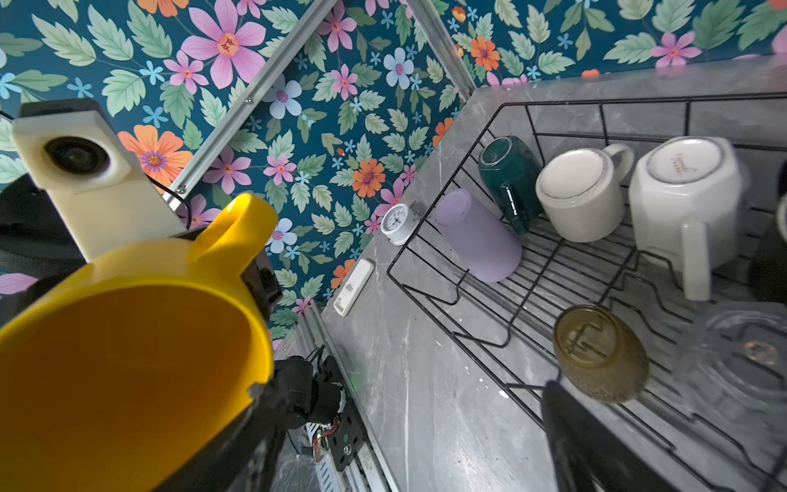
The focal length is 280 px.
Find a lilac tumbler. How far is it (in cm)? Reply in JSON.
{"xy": [478, 238], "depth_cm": 35.8}
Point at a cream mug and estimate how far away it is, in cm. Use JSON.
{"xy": [581, 192], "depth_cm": 30.6}
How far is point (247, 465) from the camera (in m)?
0.063
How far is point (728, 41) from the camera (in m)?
0.383
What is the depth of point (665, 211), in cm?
23.6
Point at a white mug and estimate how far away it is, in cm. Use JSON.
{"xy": [685, 192], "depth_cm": 21.8}
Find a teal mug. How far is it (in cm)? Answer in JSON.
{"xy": [508, 178], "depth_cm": 37.6}
